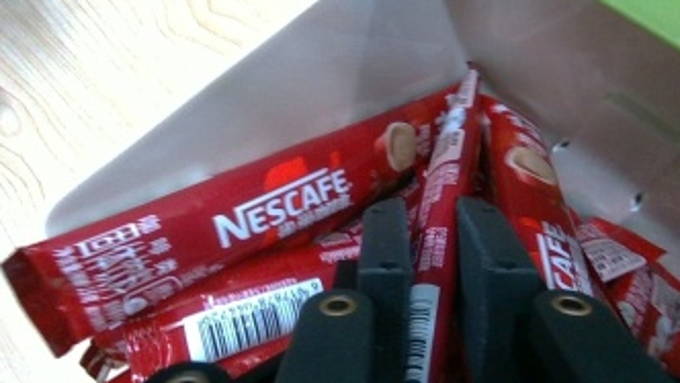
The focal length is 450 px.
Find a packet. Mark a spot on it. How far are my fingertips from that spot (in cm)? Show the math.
Where the fingertips would meet: at (419, 242), depth ≈ 11.2 cm
Packet: at (87, 277), depth ≈ 8.6 cm
Forward = object depth − fingertip depth = 8.6 − 11.2 = -2.6 cm
Right of the fingertips ≈ -6.7 cm
Down from the fingertips ≈ 0.5 cm
Distance = √(forward² + right² + down²) = √((-2.6)² + (-6.7)² + 0.5²) = 7.2 cm
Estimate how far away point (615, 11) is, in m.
0.08
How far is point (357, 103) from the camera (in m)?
0.13
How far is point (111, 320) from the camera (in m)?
0.09
